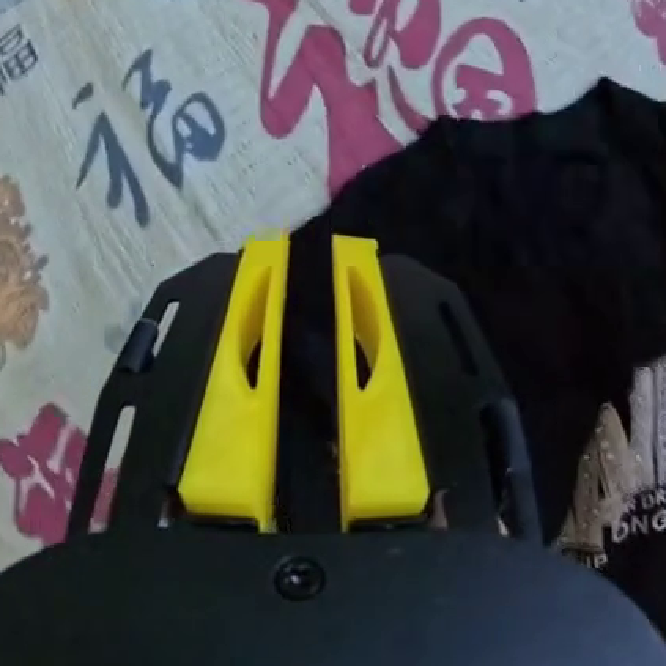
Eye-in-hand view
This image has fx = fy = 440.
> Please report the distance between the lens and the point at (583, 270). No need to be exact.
263 mm
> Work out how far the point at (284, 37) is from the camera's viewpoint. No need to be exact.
236 mm
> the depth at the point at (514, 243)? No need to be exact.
258 mm
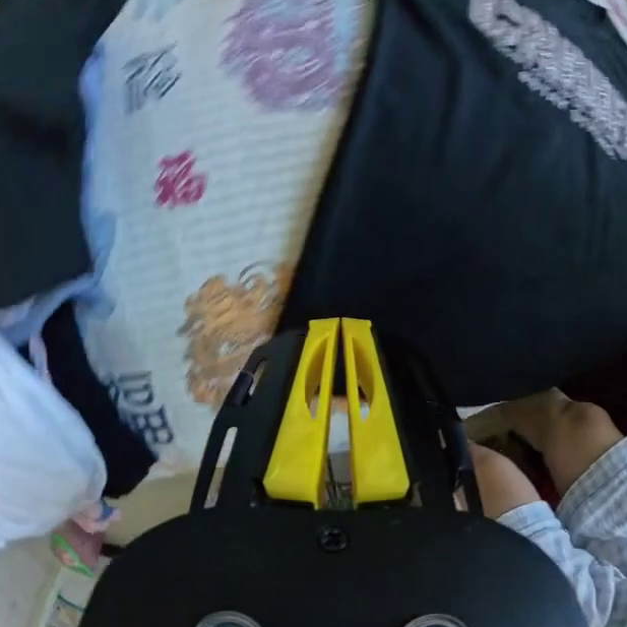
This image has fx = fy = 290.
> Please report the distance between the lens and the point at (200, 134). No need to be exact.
183 mm
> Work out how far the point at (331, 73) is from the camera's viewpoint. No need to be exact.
176 mm
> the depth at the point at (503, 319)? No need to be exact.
236 mm
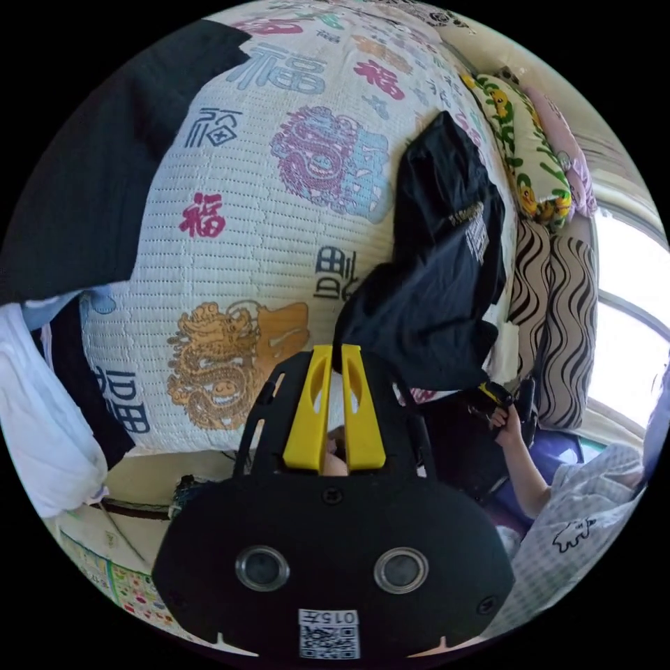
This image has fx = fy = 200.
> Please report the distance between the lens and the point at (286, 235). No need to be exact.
172 mm
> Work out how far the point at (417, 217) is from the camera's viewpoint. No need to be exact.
219 mm
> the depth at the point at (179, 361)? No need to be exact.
149 mm
